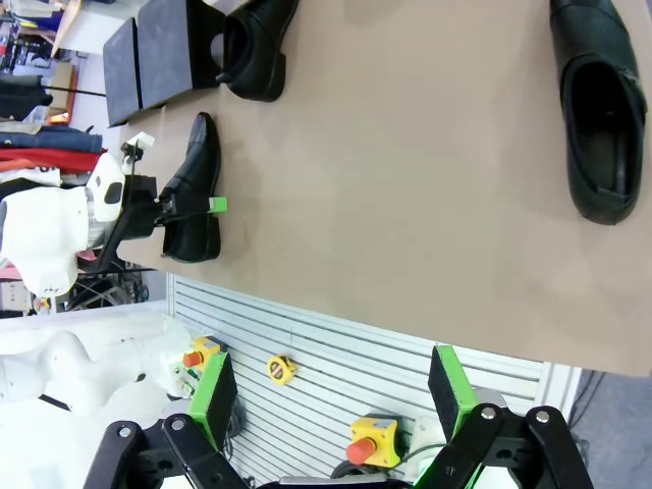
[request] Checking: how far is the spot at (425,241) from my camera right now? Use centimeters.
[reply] About 41.1 centimeters.
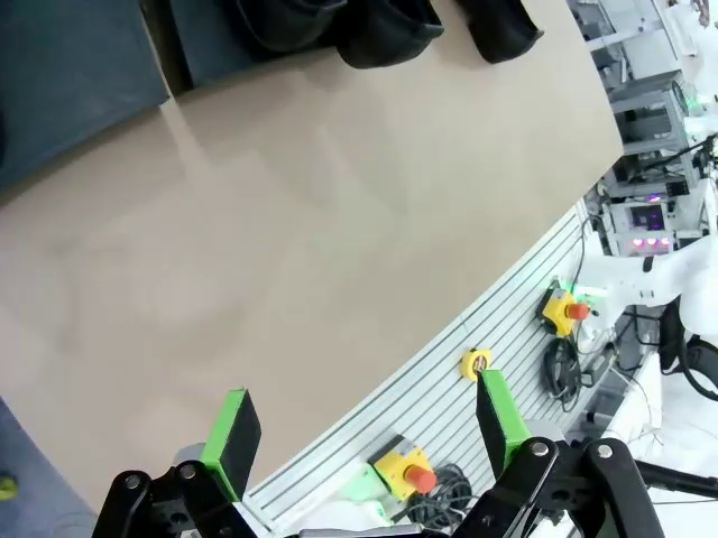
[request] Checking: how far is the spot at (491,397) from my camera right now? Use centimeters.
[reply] About 12.1 centimeters.
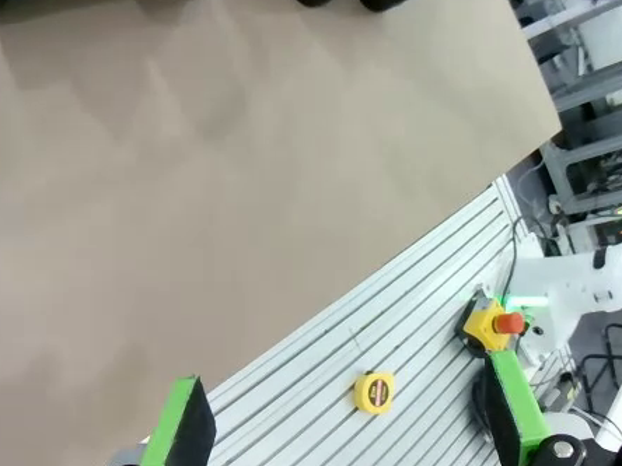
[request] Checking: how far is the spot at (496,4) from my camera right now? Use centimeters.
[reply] About 86.9 centimeters.
